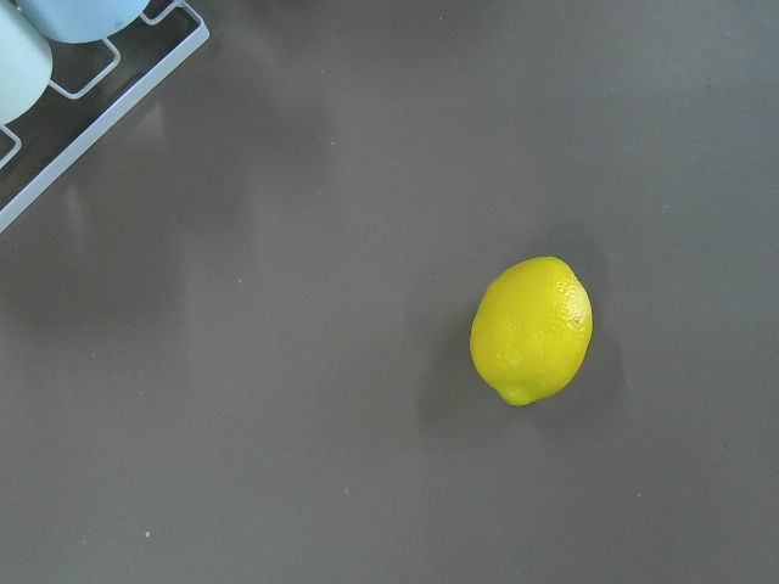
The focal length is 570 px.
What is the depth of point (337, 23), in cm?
39.5
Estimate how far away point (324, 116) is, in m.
0.386
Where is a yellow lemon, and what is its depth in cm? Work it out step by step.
Position in the image: (531, 331)
Opposite edges: (483, 378), (580, 282)
Span in the image = √((580 − 483)² + (378 − 282)²) = 136 px
Actual span ≈ 7.9 cm
Distance = focal length × actual span ÷ span in the image = 570 × 7.9 ÷ 136 = 33.1 cm
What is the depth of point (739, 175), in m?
0.384
